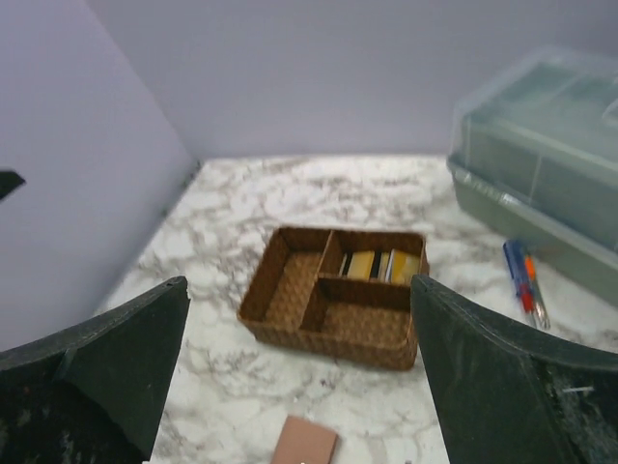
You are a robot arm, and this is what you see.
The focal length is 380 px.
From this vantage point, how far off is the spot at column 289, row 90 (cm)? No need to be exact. ~80 centimeters.
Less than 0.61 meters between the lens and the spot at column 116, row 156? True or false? False.
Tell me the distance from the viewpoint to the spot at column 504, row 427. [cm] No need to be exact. ~8 centimeters.
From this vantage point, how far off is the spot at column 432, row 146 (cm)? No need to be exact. ~79 centimeters.
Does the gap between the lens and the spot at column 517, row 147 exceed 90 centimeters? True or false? False.
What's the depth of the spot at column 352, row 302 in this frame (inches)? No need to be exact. ~24 inches.
